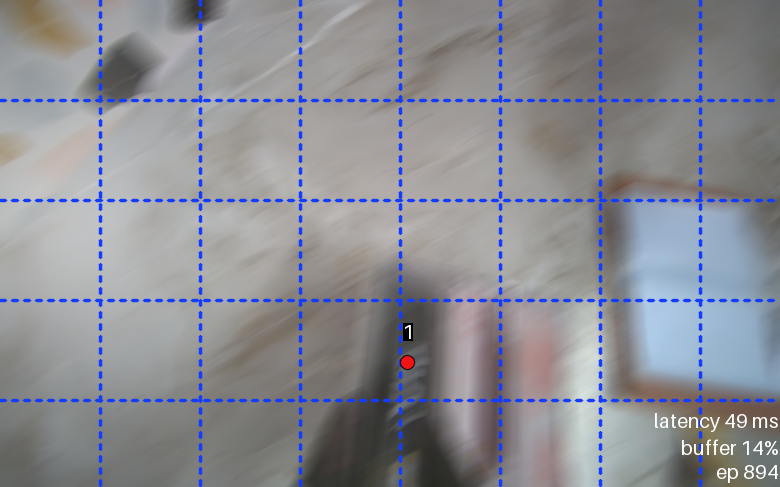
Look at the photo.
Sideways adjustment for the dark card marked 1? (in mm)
11 mm to the right.

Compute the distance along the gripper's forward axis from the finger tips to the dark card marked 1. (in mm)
Roughly 24 mm.

